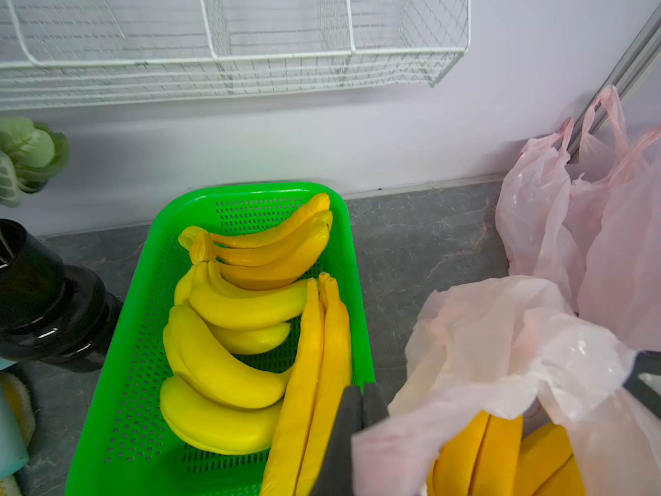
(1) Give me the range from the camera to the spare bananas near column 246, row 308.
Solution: 33.3 centimetres from the camera.
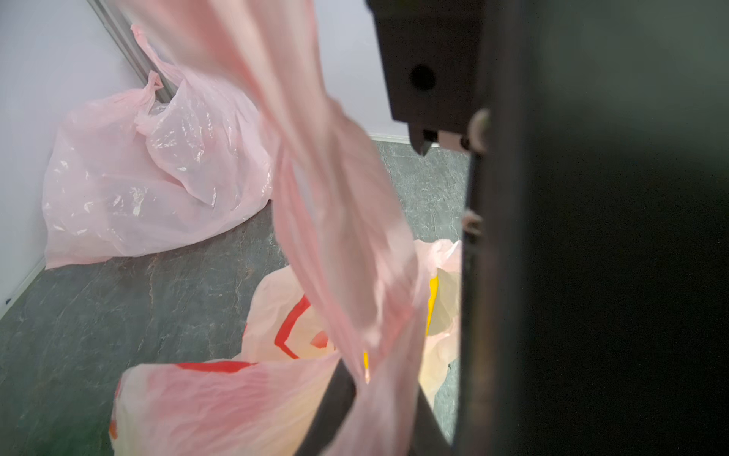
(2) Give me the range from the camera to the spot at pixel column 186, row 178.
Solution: 38.6 centimetres from the camera.
